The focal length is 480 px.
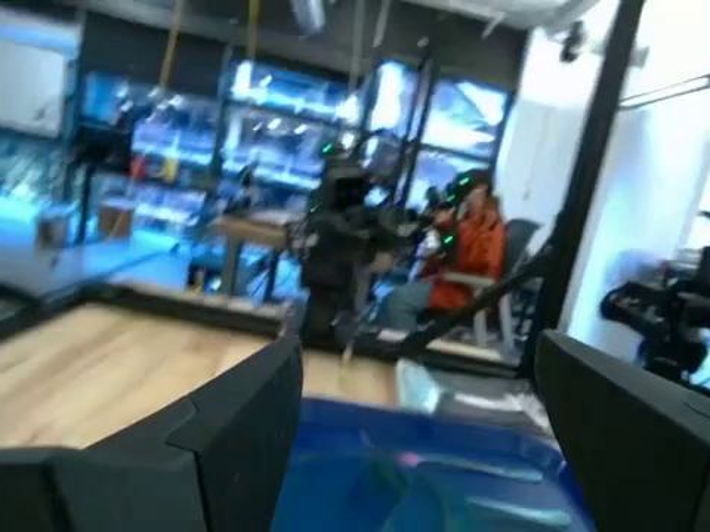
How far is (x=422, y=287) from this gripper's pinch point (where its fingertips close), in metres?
2.525

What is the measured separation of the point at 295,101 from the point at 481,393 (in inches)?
153.34

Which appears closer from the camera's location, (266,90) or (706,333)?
(706,333)

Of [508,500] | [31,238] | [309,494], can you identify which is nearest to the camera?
[309,494]

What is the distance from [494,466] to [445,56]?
4223mm

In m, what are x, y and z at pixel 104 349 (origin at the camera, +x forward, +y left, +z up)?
(0.620, 0.320, -0.107)

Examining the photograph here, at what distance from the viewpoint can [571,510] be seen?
1.526 feet

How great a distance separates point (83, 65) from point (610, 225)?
180.54 inches

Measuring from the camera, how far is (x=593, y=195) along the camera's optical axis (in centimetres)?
75.4

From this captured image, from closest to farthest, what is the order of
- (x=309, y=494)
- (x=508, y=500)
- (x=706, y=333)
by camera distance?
(x=309, y=494) < (x=508, y=500) < (x=706, y=333)

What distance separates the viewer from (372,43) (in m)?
4.130

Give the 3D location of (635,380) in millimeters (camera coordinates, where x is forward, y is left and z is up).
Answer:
(77, -46, -19)

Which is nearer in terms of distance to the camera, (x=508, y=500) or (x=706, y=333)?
(x=508, y=500)

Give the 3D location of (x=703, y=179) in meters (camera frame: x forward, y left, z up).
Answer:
(3.798, -2.868, 0.713)

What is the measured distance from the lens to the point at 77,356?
58.8 centimetres

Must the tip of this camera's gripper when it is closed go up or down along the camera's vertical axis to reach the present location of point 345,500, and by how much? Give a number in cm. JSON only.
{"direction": "down", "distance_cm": 18.6}

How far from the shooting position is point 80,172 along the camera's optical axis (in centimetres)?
414.7

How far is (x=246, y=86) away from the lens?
163.48 inches

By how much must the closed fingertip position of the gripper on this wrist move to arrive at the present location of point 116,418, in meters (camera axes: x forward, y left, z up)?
(0.368, 0.249, -0.131)

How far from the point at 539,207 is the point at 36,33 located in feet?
14.623

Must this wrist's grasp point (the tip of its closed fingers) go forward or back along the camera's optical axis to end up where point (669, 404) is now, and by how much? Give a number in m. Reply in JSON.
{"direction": "back", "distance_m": 0.041}

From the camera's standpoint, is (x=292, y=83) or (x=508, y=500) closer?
(x=508, y=500)

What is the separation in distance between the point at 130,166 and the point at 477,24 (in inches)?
127.32

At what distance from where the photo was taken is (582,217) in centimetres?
75.8

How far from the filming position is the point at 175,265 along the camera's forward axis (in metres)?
3.836

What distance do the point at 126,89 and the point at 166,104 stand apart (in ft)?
1.114

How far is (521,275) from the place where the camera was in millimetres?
784
